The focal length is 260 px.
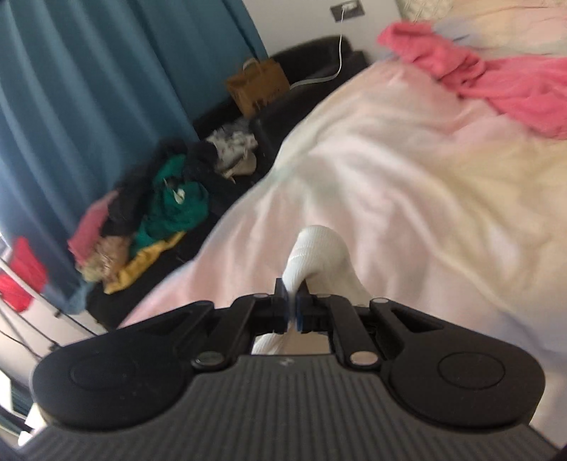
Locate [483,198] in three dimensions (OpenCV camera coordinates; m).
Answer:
(0.223, -0.028, 0.240)

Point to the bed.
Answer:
(408,184)

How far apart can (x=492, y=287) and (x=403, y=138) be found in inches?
9.39

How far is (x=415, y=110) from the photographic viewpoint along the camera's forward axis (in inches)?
14.07

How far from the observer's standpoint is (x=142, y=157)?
1.11 meters

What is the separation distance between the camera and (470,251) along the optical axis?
212 mm

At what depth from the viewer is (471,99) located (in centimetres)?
36.6

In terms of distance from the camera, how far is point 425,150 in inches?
12.46

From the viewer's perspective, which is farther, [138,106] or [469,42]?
[138,106]

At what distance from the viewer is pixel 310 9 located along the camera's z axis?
38.46 inches

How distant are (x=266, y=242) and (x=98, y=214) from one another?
3.268ft

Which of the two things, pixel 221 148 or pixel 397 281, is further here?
pixel 221 148

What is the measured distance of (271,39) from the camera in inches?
49.63

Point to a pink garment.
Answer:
[503, 82]

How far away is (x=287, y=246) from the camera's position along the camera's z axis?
0.29 metres

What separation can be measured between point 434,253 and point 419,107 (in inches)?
10.30

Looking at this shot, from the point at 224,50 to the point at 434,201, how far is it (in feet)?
4.59

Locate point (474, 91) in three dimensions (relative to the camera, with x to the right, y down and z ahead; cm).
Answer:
(35.7, -25.2, 36.3)

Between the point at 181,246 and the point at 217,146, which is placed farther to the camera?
the point at 217,146
